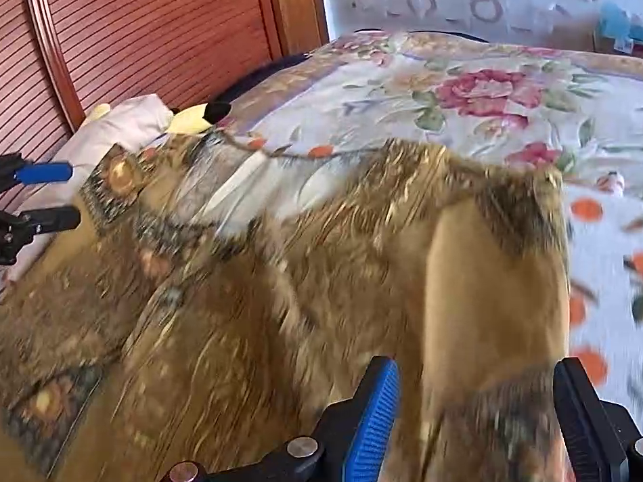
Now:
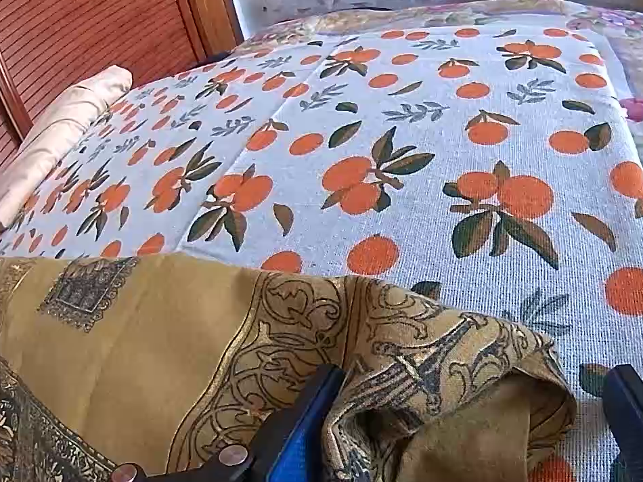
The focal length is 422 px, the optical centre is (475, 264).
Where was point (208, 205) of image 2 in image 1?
out of view
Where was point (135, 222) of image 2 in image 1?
out of view
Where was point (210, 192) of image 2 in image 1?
out of view
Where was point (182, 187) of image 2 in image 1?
out of view
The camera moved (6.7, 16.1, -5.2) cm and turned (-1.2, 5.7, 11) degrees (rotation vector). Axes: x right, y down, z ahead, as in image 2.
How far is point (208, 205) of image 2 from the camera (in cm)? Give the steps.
Same point in image 1: out of view, so can't triangulate
Depth by eye ≈ 20.8 cm
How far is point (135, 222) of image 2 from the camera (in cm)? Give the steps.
Same point in image 1: out of view, so can't triangulate
Depth by eye ≈ 20.7 cm
